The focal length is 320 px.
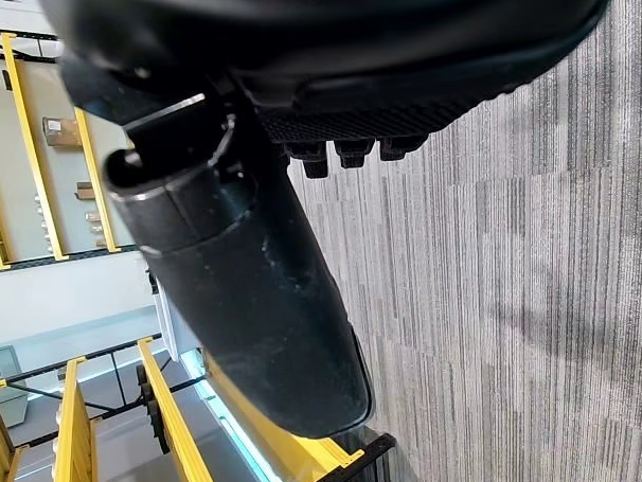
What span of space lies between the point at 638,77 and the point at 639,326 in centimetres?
38.0

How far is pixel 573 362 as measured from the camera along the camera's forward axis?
58.9 centimetres

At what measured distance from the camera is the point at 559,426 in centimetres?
62.1

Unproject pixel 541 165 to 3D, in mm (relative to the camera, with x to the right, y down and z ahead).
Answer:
(399, -135, 584)

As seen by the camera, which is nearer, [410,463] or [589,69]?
[589,69]

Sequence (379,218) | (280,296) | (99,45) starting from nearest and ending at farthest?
(99,45)
(280,296)
(379,218)

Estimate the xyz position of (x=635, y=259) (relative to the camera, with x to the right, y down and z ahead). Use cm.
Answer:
(49.2, 2.8, 49.7)

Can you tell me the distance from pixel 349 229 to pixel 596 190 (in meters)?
0.647

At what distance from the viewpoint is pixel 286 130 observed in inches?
2.78

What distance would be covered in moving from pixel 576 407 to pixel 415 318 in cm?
37.7

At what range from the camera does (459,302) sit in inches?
30.04

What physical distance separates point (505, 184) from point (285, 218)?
2.257ft

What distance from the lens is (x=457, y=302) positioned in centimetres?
76.8

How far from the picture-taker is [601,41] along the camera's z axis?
491 millimetres

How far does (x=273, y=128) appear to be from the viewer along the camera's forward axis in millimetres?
69

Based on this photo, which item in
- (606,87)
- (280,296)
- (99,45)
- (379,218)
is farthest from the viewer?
(379,218)

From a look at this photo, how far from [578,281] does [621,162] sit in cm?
20.4

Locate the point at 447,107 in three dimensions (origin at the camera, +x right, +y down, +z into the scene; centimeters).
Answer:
(2.5, -2.6, 6.3)

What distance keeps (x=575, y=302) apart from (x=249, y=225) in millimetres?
704

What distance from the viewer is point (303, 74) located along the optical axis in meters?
0.053

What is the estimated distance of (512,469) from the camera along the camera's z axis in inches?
28.08

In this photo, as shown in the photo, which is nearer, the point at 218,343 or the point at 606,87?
the point at 218,343

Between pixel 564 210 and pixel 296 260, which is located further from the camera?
pixel 564 210
